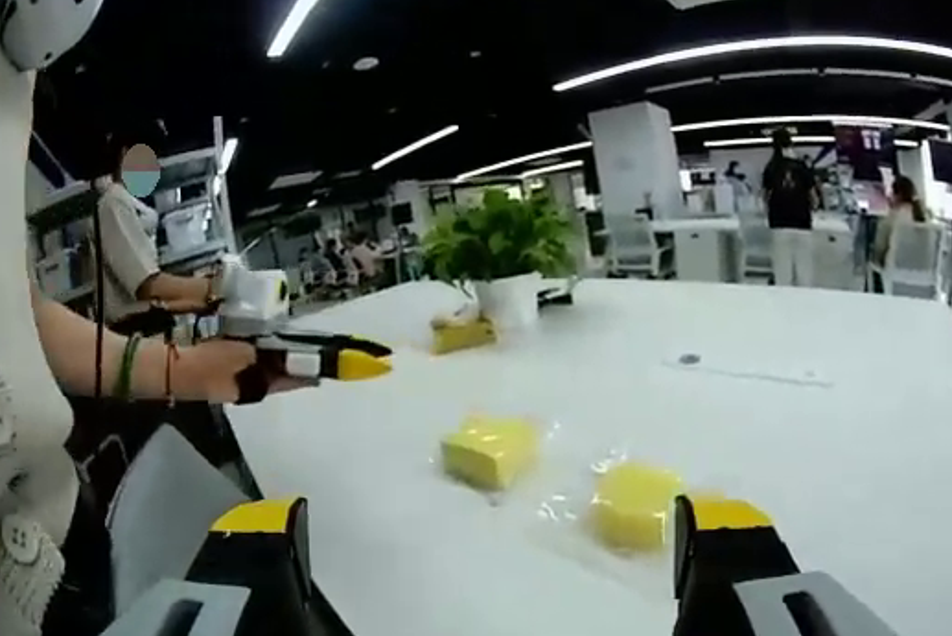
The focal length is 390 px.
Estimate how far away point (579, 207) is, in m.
5.187
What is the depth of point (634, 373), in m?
0.585
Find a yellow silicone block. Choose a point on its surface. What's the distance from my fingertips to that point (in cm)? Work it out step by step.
Where the fingertips would meet: pixel (522, 489), depth ≈ 12.8 cm
Yellow silicone block: pixel (490, 452), depth ≈ 38.2 cm
Forward = object depth - fingertip depth = 38.2 - 12.8 = 25.4 cm
Right of the fingertips ≈ -1.1 cm
Down from the fingertips ≈ 6.8 cm
Straight-line distance = √(forward² + right² + down²) = √(25.4² + (-1.1)² + 6.8²) = 26.3 cm
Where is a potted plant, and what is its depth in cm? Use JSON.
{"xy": [501, 244], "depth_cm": 78.0}
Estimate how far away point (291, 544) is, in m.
0.078
